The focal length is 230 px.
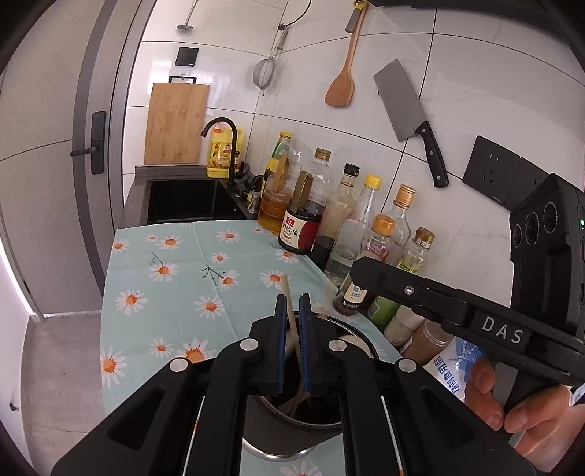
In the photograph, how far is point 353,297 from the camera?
0.39m

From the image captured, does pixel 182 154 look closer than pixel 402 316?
No

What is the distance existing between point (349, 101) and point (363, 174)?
195 millimetres

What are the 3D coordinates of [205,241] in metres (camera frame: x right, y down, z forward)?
(-0.210, 0.008, 0.519)

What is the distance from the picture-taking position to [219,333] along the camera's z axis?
314mm

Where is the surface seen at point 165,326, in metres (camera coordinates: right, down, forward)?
(-0.199, 0.136, 0.292)

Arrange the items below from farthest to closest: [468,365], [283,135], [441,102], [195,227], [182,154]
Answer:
[182,154]
[283,135]
[195,227]
[441,102]
[468,365]

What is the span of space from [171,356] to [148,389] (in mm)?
267

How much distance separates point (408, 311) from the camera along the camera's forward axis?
327mm

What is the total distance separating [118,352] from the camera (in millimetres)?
222

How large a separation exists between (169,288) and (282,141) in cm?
52.1

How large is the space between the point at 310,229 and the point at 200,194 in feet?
2.09

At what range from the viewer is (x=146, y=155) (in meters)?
0.77

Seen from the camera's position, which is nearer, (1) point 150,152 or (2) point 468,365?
(2) point 468,365

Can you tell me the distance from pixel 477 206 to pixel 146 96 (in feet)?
3.66

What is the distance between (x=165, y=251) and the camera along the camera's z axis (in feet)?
1.47

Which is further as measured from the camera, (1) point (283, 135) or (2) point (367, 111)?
(1) point (283, 135)

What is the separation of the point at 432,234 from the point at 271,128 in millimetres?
728

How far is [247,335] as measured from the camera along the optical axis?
325 millimetres

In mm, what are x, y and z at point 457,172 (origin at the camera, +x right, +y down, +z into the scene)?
(280, -115, 298)

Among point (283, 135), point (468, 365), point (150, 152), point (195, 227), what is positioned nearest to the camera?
point (468, 365)

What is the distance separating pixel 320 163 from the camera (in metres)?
0.50

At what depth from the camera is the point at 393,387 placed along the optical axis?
5.8 centimetres
